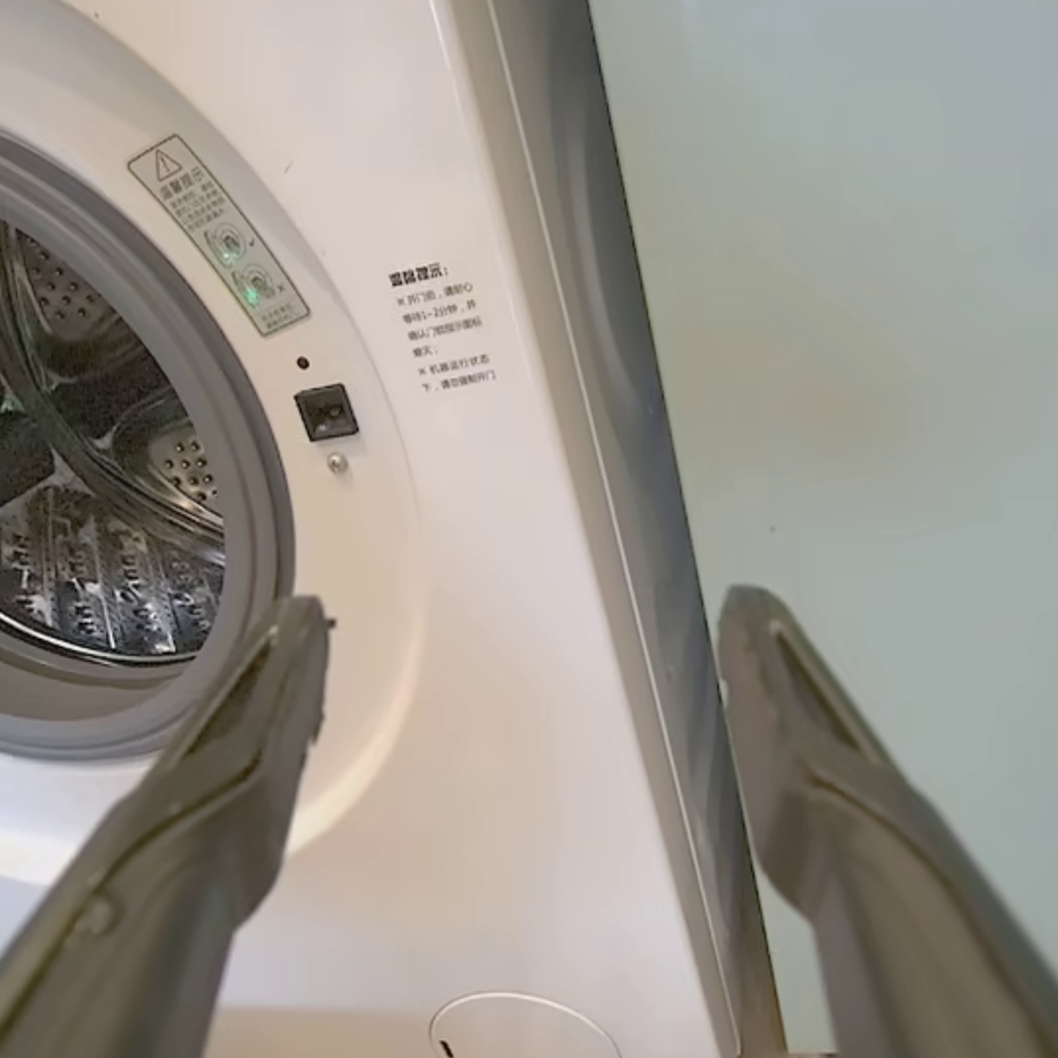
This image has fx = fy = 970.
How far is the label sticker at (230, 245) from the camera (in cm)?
35.6
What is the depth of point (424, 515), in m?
0.394
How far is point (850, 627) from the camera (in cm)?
39.1
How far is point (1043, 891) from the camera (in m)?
0.437
